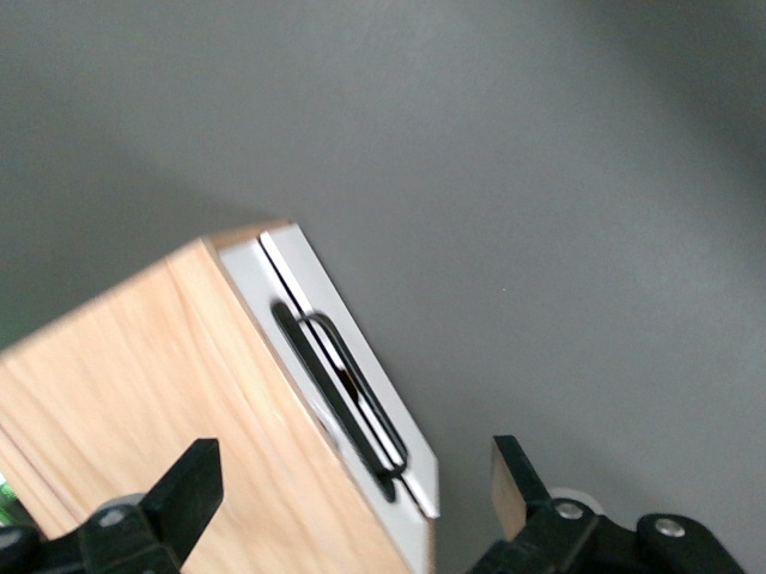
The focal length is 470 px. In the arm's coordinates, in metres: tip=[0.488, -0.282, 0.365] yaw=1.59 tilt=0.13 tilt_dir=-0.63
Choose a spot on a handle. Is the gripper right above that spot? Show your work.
Handle: at (347, 389)
Going straight down, the gripper lands at: (404, 283)
Offset right in the picture ≈ -0.046 m
Offset up in the picture ≈ -0.074 m
Picture right, in the arm's axes = (cos(yaw), sin(yaw)) = (cos(1.59), sin(1.59)) = (-0.019, 1.000)
Picture up, in the arm's axes = (-sin(yaw), cos(yaw)) = (-1.000, -0.019)
Move = offset right · picture right + offset up · picture up = -0.046 · (-0.019, 1.000) + (-0.074) · (-1.000, -0.019) = (0.075, -0.045) m
New position = tip + move = (0.488, -0.282) + (0.075, -0.045) = (0.563, -0.327) m
Length of the move = √(0.075² + (-0.045)²) = 0.087 m
Lined up (within 0.02 m)? 0.087 ≥ 0.02, so no
